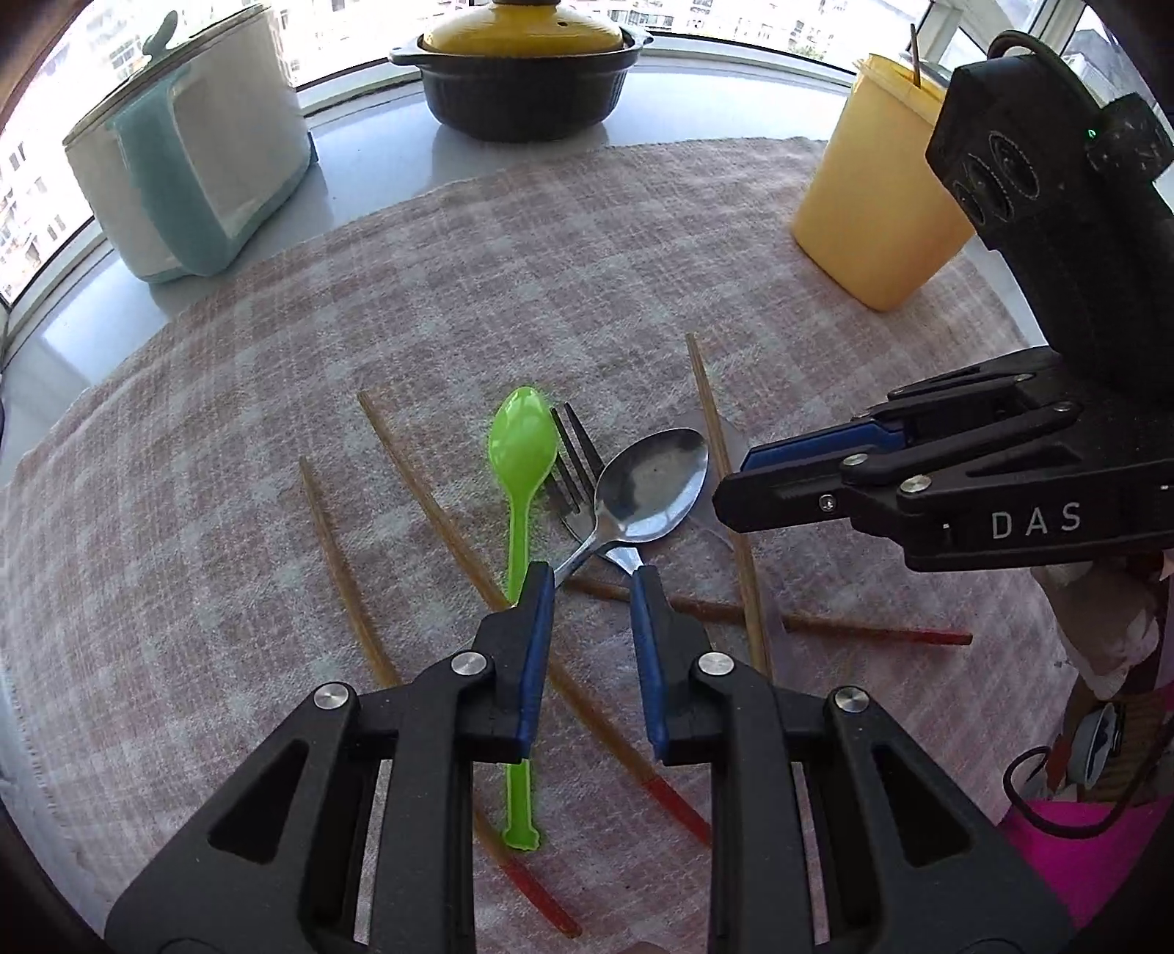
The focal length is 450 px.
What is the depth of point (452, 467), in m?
0.170
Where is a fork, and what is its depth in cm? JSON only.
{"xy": [577, 505], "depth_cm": 16.8}
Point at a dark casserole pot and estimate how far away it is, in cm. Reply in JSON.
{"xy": [491, 97], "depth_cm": 21.6}
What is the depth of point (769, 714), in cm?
6.3
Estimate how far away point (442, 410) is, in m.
0.178
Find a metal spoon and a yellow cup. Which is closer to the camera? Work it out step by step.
Metal spoon: at (646, 492), depth: about 16.7 cm
Yellow cup: at (878, 220), depth: about 18.7 cm
Compare the depths: 16.7 < 18.7
Closer to the camera: metal spoon
